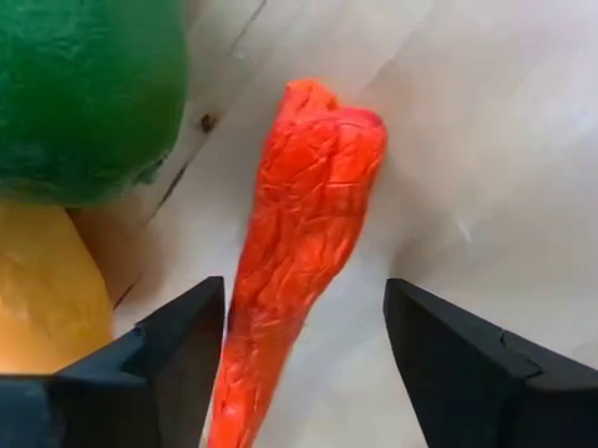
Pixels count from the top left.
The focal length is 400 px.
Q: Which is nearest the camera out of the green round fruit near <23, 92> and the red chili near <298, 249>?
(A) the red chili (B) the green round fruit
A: (B) the green round fruit
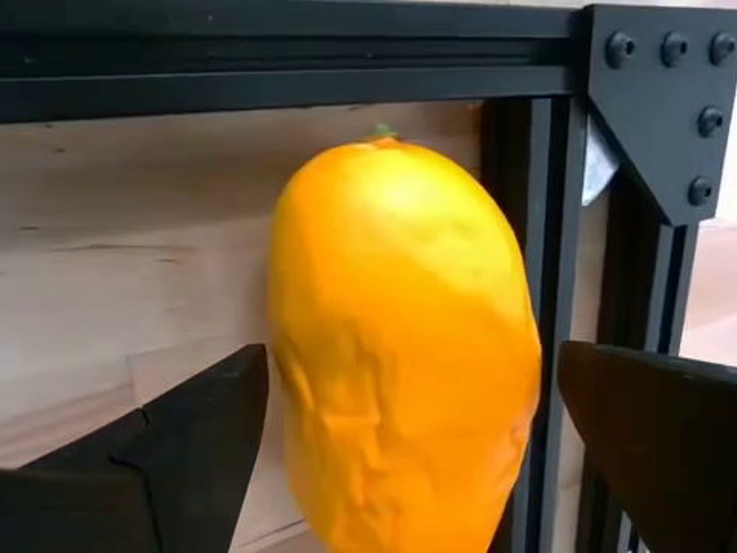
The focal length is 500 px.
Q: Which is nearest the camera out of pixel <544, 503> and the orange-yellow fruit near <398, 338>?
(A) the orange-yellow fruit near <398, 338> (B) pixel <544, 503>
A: (A) the orange-yellow fruit near <398, 338>
